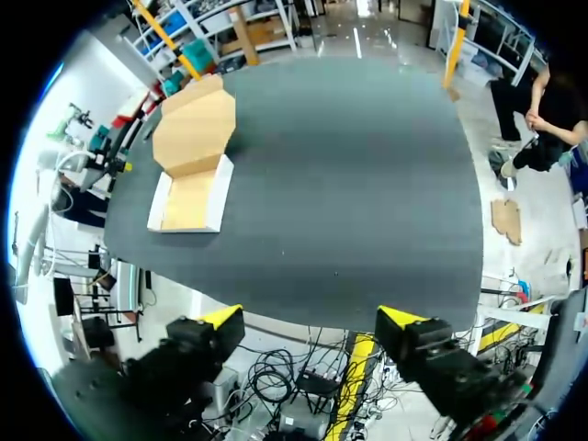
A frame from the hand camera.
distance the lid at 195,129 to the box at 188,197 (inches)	5.9
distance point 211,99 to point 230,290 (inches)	14.5
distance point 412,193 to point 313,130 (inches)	8.6
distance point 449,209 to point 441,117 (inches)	9.4
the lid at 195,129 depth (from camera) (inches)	11.9
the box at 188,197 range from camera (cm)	36.0
